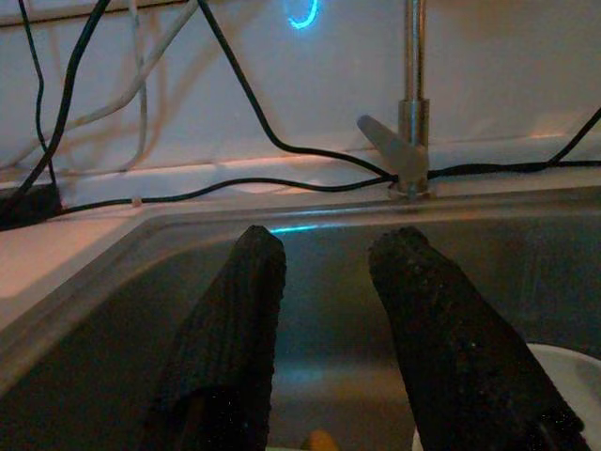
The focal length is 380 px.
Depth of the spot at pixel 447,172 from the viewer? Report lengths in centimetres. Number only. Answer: 38.9
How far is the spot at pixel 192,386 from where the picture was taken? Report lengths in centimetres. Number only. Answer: 5.6
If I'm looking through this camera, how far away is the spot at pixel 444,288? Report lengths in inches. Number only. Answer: 2.8
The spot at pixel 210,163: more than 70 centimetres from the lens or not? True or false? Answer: False.
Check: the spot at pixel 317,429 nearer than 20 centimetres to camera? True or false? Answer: False.
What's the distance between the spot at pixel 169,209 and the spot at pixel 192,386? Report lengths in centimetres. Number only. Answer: 36.3
